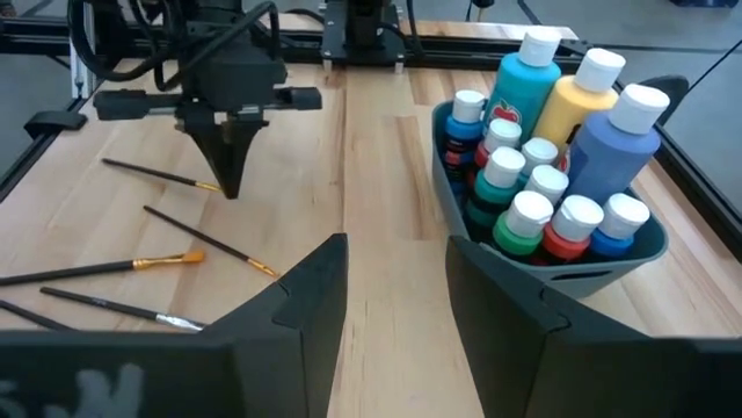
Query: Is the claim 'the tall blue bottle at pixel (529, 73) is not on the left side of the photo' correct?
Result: Yes.
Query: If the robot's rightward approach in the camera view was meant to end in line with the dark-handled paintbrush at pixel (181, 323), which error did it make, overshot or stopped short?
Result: Overshot.
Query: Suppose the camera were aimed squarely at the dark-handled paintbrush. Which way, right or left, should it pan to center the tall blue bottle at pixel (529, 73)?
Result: Right.
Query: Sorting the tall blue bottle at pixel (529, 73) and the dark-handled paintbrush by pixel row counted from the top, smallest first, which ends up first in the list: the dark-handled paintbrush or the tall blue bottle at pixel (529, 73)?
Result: The tall blue bottle.
